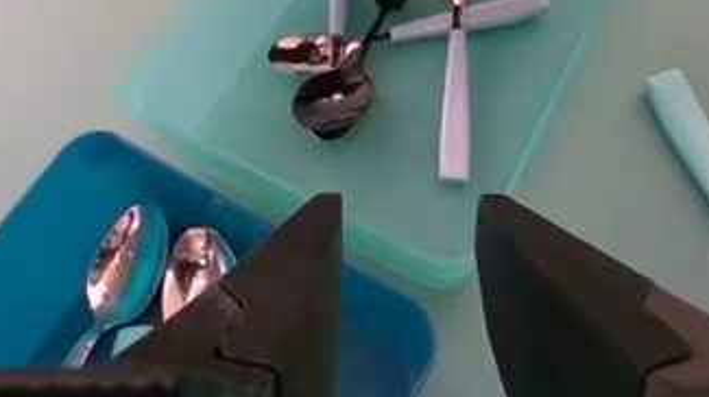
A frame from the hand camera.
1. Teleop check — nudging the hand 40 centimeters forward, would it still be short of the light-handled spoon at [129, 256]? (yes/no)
No
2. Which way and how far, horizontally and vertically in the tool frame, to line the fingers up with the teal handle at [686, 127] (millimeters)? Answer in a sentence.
To center the teal handle at [686, 127] on the tool axis, the gripper moves 152 millimeters right and 72 millimeters down.
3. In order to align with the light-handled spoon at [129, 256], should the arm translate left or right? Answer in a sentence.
Horizontally, the light-handled spoon at [129, 256] is offset from the gripper to the left.
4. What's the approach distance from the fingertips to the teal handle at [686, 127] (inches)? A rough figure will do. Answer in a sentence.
The forward distance from the fingertips along the tool axis to the teal handle at [686, 127] is 9 inches.
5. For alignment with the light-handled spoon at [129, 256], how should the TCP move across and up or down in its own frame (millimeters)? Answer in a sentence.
To line the gripper up with the light-handled spoon at [129, 256] in its own frame, it should move 111 millimeters left and 123 millimeters down.
